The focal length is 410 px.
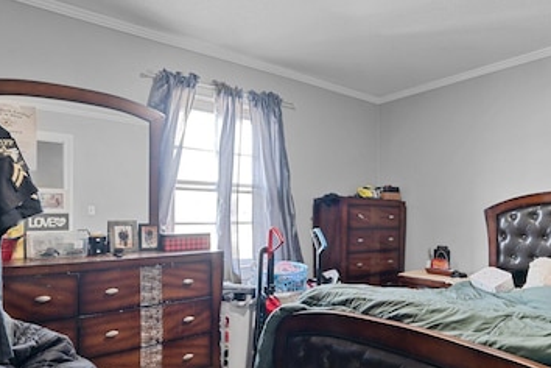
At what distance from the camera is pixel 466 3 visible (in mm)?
2485

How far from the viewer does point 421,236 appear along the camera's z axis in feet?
13.1

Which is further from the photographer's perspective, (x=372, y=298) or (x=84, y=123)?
(x=84, y=123)

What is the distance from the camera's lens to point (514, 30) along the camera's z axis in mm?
2744

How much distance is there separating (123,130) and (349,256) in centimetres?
212

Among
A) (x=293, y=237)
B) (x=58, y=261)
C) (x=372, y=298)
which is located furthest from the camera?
(x=293, y=237)

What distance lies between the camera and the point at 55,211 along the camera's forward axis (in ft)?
9.56

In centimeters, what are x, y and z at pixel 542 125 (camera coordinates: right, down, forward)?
(217, -48, 299)

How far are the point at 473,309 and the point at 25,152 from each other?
2749 mm

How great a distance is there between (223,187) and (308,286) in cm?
110

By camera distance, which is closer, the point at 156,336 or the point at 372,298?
the point at 372,298

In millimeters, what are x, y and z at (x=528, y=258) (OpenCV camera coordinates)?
(2007, 587, 2879)

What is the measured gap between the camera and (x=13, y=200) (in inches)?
50.6

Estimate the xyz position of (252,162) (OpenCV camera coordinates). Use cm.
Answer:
(-16, -17, 373)

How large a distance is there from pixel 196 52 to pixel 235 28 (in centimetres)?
50

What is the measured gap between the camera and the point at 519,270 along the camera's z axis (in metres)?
2.94

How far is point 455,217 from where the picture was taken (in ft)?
12.0

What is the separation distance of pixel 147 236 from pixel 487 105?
3.00 metres

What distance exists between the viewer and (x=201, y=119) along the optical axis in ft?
11.7

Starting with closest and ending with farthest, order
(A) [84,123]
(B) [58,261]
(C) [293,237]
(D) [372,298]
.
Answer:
(D) [372,298] < (B) [58,261] < (A) [84,123] < (C) [293,237]

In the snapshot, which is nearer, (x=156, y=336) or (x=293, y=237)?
(x=156, y=336)

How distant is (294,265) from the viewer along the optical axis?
3.48 meters

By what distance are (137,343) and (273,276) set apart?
0.95 meters
